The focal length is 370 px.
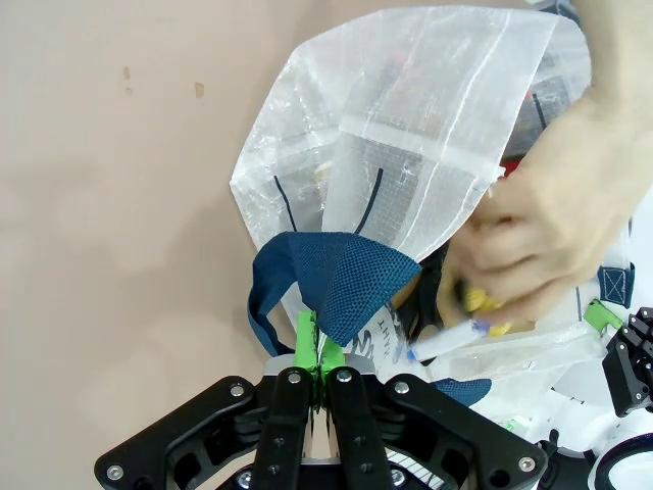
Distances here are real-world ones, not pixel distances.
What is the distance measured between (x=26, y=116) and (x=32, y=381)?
0.20m

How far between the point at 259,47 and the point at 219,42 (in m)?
0.03

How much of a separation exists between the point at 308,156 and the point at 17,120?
23.8cm

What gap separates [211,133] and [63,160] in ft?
0.38

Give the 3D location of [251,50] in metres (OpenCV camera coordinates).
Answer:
(-0.061, -0.163, 0.268)

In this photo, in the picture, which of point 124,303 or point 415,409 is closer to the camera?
point 415,409

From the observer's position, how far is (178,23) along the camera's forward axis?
0.24 m

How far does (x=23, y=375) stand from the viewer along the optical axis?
208 mm

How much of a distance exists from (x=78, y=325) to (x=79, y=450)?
0.388 ft

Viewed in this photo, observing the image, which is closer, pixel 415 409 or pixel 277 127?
pixel 415 409

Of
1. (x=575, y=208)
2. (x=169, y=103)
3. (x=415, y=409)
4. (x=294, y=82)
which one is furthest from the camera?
(x=294, y=82)

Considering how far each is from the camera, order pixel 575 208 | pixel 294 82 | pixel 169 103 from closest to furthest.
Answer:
pixel 575 208, pixel 169 103, pixel 294 82

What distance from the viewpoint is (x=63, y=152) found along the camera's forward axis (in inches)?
8.36

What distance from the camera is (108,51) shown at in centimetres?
21.6

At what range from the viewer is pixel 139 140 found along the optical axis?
0.24 meters

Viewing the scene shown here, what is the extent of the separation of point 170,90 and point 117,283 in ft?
0.49

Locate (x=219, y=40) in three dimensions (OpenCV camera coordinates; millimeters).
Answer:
(-85, -168, 255)

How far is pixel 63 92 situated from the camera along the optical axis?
205 millimetres

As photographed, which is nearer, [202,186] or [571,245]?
[571,245]

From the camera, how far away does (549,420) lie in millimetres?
606

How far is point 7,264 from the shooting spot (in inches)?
7.82

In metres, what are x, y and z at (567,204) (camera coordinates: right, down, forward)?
(0.118, -0.022, 0.154)

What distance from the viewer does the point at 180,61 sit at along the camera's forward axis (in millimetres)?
243
